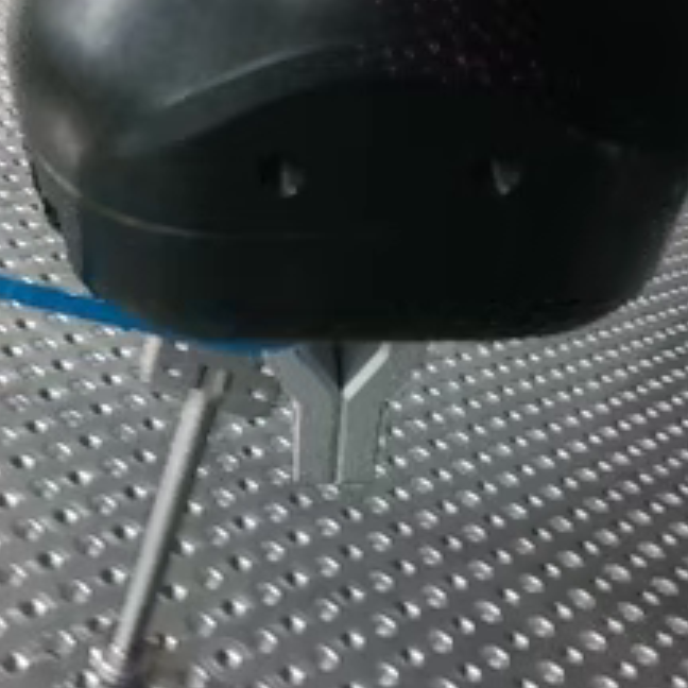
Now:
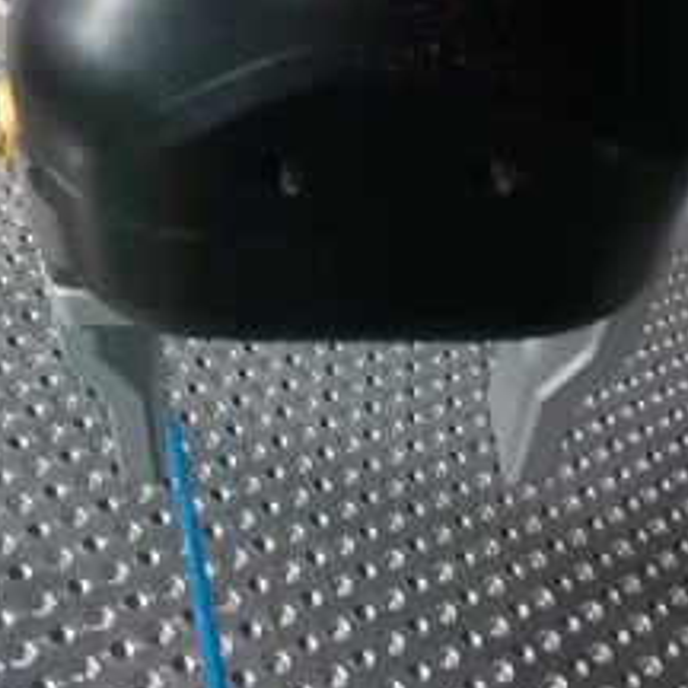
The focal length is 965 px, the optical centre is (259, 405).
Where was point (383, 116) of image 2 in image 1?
on the gripper
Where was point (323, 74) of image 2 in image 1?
on the gripper
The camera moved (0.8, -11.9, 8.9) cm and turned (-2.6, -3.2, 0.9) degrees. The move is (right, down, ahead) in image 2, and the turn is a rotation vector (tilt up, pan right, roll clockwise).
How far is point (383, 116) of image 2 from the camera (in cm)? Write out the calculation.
Same point in image 1: it moves with the camera, so can't triangulate
Depth by eye: about 7.2 cm
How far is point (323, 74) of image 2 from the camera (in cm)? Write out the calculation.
Same point in image 1: it moves with the camera, so can't triangulate
Depth by eye: about 7.0 cm
